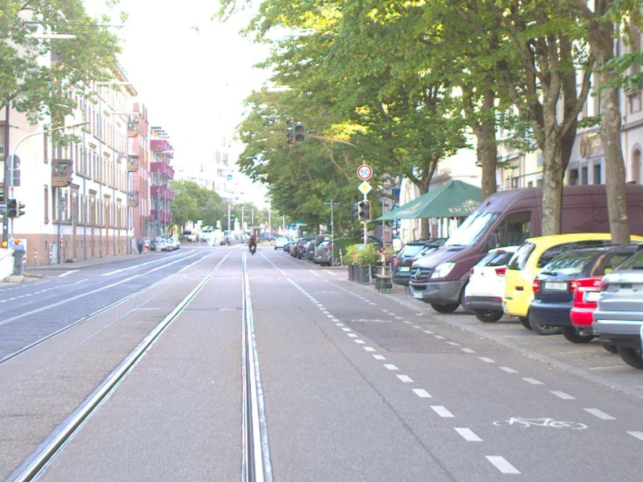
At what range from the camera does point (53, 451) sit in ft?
45.2

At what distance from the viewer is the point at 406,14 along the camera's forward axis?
43317 millimetres

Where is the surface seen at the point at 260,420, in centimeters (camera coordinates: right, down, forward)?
(-52, 152, 1636)

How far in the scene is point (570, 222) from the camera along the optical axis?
1486 inches

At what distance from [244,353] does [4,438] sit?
35.8 feet

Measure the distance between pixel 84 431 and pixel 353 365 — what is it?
847cm

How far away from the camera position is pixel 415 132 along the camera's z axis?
58.7 meters

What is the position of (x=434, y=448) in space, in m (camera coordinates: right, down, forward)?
(0.84, 1.54, 14.35)

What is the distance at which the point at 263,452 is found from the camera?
1383cm

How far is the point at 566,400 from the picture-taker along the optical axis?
62.1 feet

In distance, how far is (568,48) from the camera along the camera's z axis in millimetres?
37290

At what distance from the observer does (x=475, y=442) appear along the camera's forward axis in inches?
578

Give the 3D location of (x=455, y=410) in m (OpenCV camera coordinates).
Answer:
(1.22, 1.52, 17.47)

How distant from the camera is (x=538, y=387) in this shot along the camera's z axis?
67.3 ft
